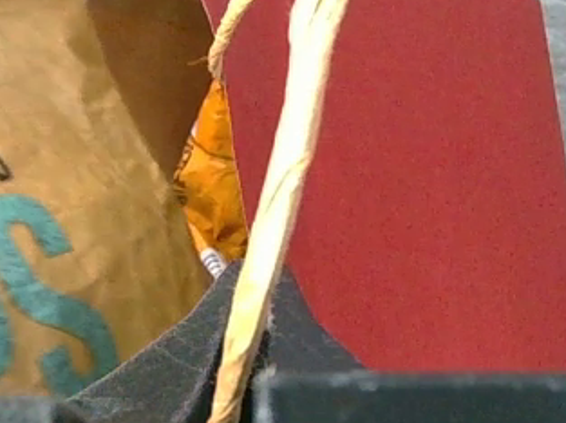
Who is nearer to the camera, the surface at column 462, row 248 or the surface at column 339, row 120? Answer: It looks like the surface at column 339, row 120 is nearer.
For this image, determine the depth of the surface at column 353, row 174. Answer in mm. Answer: Estimated at 183 millimetres.
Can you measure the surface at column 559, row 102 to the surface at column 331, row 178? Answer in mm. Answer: Looks like 277 millimetres.
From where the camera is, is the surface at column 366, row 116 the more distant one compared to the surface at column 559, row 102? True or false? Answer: False.
